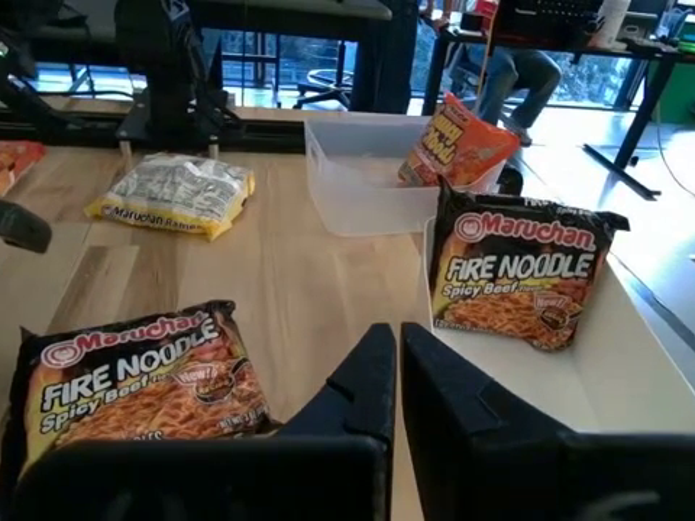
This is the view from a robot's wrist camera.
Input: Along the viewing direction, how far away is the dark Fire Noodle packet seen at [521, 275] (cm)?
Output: 35.1 cm
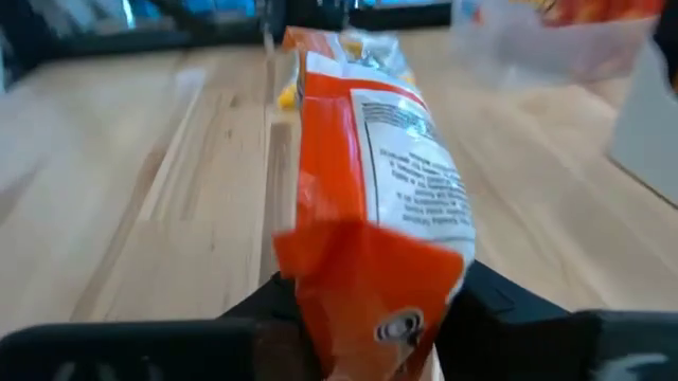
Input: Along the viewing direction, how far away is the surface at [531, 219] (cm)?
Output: 21.5 cm
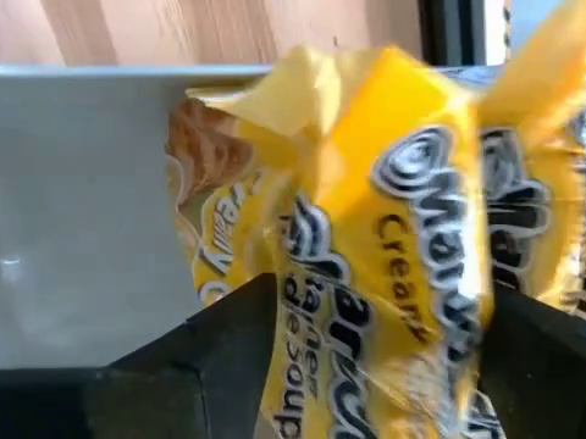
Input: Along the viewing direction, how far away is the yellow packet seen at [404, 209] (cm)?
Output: 7.2 cm
